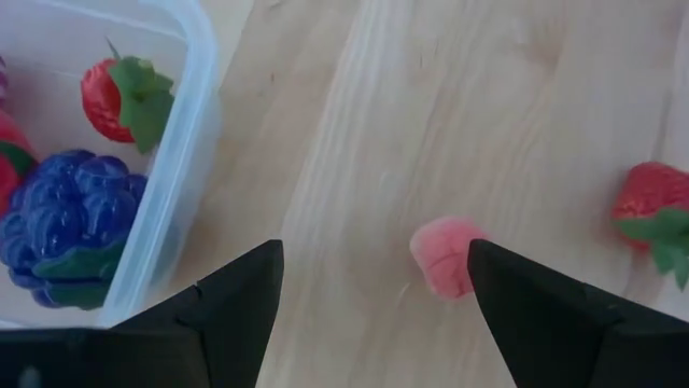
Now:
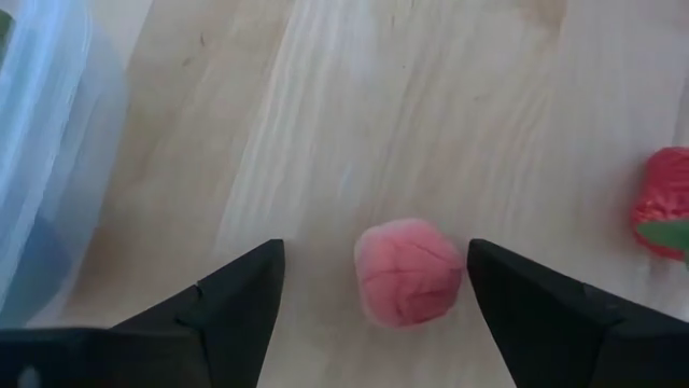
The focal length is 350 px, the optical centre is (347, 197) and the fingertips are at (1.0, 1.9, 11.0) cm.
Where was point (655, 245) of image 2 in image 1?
[629, 239]
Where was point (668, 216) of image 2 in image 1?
[637, 215]
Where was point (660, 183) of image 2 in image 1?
[635, 190]
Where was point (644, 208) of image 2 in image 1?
[622, 210]
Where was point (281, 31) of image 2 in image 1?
[333, 72]
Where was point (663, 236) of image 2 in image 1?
[635, 232]
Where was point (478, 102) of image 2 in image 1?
[488, 125]
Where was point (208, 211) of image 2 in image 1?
[276, 208]
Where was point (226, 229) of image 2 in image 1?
[289, 222]
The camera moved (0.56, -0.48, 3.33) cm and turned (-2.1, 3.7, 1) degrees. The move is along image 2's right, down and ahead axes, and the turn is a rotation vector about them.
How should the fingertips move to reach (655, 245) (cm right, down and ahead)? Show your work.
In image 1: (629, 239)
Lens distortion: small
Corrected for the turn = (629, 239) rotated by (2.1, -3.7, -1) degrees = (593, 220)
Disparity in x = 593 − 655 = -62 px
Pixels from centre = 593 − 347 = 246 px
Depth = (focal length × move right − pixels from centre × move ahead) ÷ disparity = (350 × 0.56 − 246 × 3.33) ÷ (-62) = (196 − 819.18) ÷ (-62) = -623.18 ÷ (-62) = 10.1 cm
Right of the camera = (x − centre x) × depth ÷ focal length = (655 − 347) × 10.1 ÷ 350 = 8.9 cm
Down from the camera = (y − centre y) × depth ÷ focal length = (245 − 197) × 10.1 ÷ 350 = 1.4 cm
Offset = (right, down, depth) − fingertips = (8.9, 1.4, 10.1) − (1.0, 1.9, 11.0) = (7.9, -0.5, -0.9) cm
Between the fingers? no
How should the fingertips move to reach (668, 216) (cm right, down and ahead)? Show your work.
In image 1: (637, 215)
Lens distortion: small
Corrected for the turn = (637, 215) rotated by (2.1, -3.7, -1) degrees = (601, 197)
Disparity in x = 601 − 668 = -67 px
Pixels from centre = 601 − 347 = 254 px
Depth = (focal length × move right − pixels from centre × move ahead) ÷ disparity = (350 × 0.56 − 254 × 3.33) ÷ (-67) = (196 − 845.82) ÷ (-67) = -649.82 ÷ (-67) = 9.7 cm
Right of the camera = (x − centre x) × depth ÷ focal length = (668 − 347) × 9.7 ÷ 350 = 8.9 cm
Down from the camera = (y − centre y) × depth ÷ focal length = (216 − 197) × 9.7 ÷ 350 = 0.5 cm
Offset = (right, down, depth) − fingertips = (8.9, 0.5, 9.7) − (1.0, 1.9, 11.0) = (7.9, -1.4, -1.3) cm
Between the fingers? no
